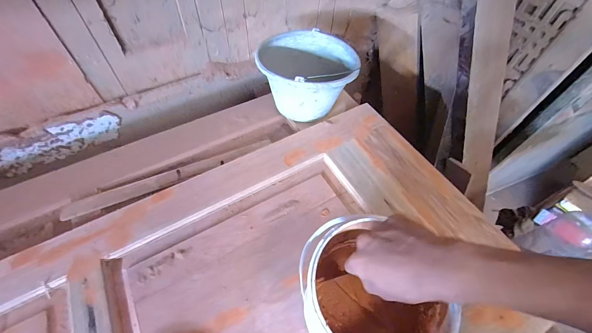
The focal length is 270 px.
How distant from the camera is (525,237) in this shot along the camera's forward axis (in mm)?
675

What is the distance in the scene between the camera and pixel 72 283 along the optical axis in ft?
1.640

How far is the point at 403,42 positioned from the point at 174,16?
0.842 m

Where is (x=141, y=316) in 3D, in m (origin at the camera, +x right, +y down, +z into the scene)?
(-0.267, 0.259, 0.474)

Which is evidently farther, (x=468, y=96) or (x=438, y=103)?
(x=438, y=103)

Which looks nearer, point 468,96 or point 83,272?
point 83,272

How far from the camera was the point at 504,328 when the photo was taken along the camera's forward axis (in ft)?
1.515

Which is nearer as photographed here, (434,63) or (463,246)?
(463,246)

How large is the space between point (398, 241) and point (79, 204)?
2.267ft

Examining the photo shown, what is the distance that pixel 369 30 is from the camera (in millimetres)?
1134

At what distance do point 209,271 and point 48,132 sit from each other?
0.671 m

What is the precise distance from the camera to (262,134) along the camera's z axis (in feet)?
2.496

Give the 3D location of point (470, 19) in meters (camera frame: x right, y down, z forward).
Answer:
(0.477, -0.402, 0.748)

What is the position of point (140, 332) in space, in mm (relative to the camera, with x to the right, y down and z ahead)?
(-261, 280, 461)

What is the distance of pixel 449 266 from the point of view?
0.238m

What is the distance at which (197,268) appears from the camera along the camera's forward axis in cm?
50.3

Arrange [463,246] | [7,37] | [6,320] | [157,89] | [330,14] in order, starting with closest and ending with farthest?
[463,246] < [6,320] < [7,37] < [157,89] < [330,14]

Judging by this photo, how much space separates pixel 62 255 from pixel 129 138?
1.632ft

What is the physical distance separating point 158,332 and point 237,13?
831 mm

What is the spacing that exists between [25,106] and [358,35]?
1.126 meters

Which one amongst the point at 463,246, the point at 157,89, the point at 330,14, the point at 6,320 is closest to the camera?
the point at 463,246

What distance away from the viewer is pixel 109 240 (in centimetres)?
54.8

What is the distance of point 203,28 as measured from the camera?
815 mm
